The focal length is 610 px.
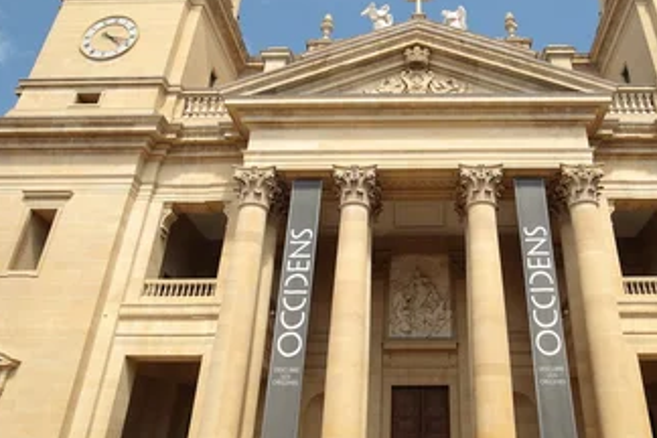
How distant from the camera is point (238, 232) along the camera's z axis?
57.8ft

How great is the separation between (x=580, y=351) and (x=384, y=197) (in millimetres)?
7203

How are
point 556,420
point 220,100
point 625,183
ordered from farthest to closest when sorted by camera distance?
point 220,100, point 625,183, point 556,420

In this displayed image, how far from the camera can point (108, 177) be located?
19.8 meters

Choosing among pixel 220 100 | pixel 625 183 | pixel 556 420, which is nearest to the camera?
pixel 556 420

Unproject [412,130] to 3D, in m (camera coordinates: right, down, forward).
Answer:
(2.59, -2.70, 18.21)

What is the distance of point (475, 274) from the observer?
1603cm

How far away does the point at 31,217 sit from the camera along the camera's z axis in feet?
65.4

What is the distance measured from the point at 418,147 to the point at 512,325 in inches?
279

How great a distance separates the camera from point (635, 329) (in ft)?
53.1

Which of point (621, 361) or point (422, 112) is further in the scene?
point (422, 112)

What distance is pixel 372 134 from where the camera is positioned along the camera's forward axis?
18401 millimetres

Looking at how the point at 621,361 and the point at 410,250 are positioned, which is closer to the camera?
the point at 621,361

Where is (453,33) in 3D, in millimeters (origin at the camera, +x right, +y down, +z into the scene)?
(4080, -6075, 19109)

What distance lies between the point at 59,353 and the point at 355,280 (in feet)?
26.2

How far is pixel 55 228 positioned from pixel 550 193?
48.2 ft

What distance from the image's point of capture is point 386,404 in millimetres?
20096

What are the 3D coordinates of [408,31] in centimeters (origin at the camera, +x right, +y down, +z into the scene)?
(263, -616, 1934)

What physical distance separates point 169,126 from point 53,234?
454 centimetres

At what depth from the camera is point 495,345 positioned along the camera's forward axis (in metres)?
15.0

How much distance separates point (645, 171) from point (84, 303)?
1702cm

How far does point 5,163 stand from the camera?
2061 centimetres

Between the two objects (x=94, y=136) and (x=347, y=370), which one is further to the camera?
(x=94, y=136)
